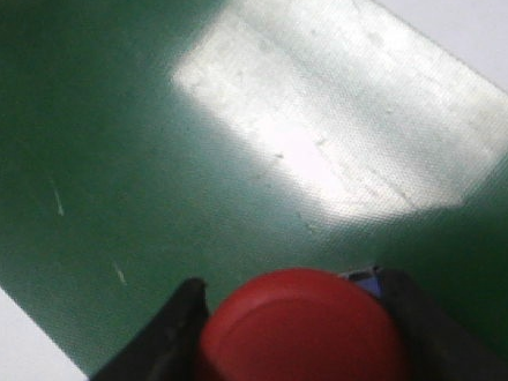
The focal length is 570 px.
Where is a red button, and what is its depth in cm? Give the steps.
Position in the image: (301, 366)
Edges: (198, 362), (406, 362)
Size in pixels = 406 - 198 = 208 px
Actual size ~ 3.4 cm
Distance = focal length * actual size / size in pixels = 570 * 3.4 / 208 = 9.3 cm
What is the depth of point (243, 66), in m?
0.185
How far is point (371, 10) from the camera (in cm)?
17.9
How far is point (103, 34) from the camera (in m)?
0.195
